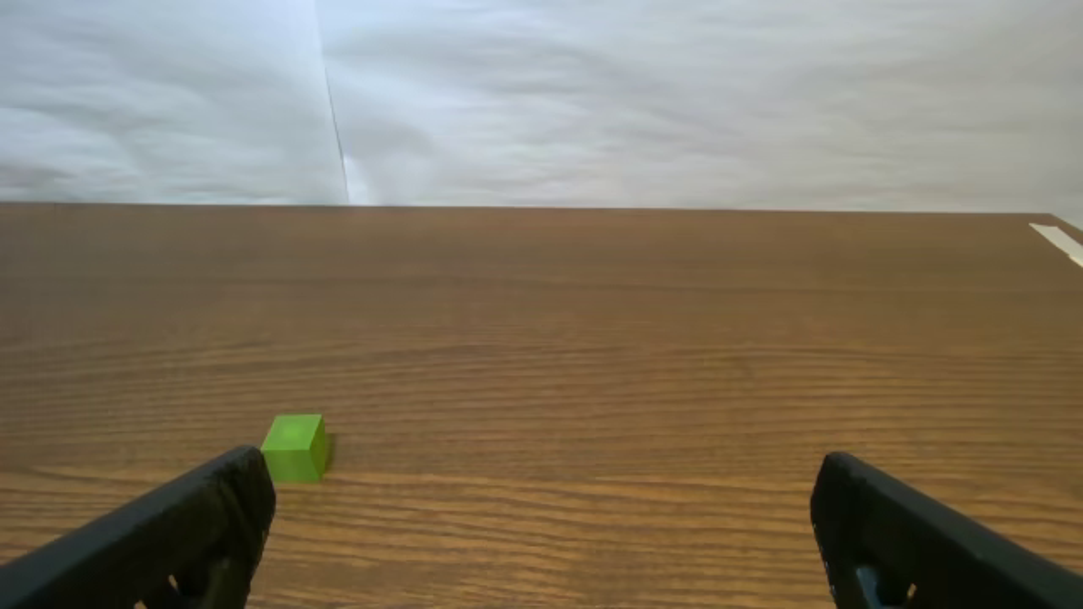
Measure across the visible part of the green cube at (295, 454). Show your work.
Physical size ≈ 3.6 cm
Endpoints: (295, 415), (295, 481)
Size in pixels = 481 − 415 = 66 px
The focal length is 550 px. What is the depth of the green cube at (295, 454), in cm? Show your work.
Distance = focal length × physical size / size in pixels = 550 × 3.6 / 66 = 30.0 cm
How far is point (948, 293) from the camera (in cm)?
47.2
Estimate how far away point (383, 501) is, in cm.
29.5
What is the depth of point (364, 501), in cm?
29.5
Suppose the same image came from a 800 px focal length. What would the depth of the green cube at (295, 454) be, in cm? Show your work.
Distance = focal length × physical size / size in pixels = 800 × 3.6 / 66 = 43.6 cm
